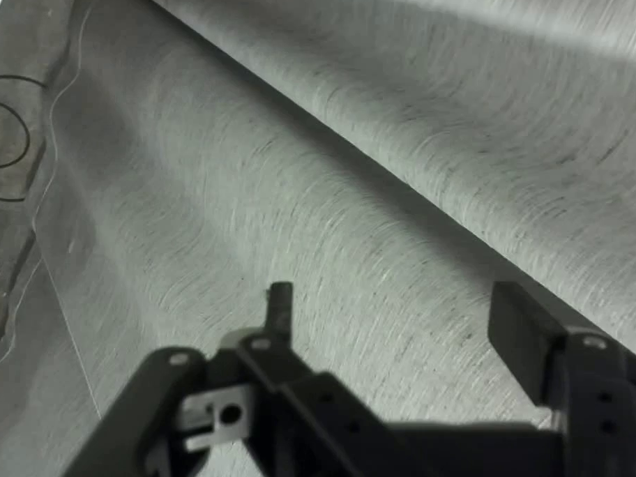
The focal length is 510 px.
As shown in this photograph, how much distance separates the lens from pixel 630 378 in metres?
0.116

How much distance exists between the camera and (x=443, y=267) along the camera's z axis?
0.446 meters

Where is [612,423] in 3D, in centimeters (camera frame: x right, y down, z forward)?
(5.0, 3.2, 8.9)

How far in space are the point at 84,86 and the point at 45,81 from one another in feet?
0.367

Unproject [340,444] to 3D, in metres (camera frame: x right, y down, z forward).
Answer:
(0.004, 0.033, 0.082)

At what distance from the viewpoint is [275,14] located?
0.757 meters

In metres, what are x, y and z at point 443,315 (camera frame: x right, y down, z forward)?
(0.106, 0.065, 0.438)

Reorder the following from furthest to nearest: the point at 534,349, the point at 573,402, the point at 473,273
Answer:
the point at 473,273, the point at 534,349, the point at 573,402

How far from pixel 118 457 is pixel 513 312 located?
0.377 feet

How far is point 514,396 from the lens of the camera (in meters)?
0.389

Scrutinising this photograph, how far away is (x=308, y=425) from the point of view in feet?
0.286

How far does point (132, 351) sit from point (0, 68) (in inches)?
34.63

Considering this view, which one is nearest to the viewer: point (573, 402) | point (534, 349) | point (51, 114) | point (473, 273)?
point (573, 402)

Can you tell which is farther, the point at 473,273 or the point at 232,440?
the point at 473,273

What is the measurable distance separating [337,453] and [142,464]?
32mm

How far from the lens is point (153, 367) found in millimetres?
110

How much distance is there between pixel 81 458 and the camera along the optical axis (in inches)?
3.33

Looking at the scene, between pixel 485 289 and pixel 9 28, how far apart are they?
1346mm

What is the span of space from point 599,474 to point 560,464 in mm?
13

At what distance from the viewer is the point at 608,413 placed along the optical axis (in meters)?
0.092

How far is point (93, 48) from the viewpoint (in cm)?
128.7

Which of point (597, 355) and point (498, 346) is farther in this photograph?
point (498, 346)

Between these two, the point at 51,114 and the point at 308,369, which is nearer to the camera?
the point at 308,369
